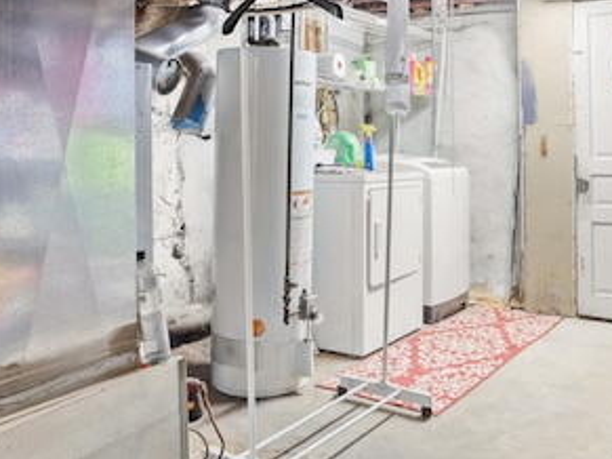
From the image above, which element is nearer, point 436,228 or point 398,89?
point 398,89

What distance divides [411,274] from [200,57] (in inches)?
76.9

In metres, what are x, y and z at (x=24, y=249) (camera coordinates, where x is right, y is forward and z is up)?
(-0.71, 1.76, -0.04)

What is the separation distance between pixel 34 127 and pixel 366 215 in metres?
2.36

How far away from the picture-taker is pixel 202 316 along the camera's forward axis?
4.35 meters

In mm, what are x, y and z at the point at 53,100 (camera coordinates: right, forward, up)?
(-662, 1782, 350)

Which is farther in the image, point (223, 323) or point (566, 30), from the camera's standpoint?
point (566, 30)

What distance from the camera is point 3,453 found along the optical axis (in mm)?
1695

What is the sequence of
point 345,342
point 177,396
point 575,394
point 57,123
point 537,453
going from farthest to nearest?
point 345,342 > point 575,394 > point 537,453 > point 177,396 > point 57,123

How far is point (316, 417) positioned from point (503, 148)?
3021 millimetres

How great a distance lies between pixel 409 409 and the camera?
10.3 feet

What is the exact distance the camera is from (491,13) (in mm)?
5131

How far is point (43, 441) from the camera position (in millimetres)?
1777

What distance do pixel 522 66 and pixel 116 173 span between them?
372 cm

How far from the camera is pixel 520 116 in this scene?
15.8 ft

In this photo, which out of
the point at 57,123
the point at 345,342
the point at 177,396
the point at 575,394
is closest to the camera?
the point at 57,123

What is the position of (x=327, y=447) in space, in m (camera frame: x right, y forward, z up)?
(0.10, 2.84, -0.91)

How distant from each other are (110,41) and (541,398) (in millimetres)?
2609

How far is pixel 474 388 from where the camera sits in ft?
11.2

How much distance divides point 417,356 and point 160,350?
65.1 inches

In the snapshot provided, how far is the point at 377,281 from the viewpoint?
397 centimetres

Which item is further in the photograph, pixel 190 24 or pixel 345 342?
pixel 345 342

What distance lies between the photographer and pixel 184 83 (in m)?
3.65
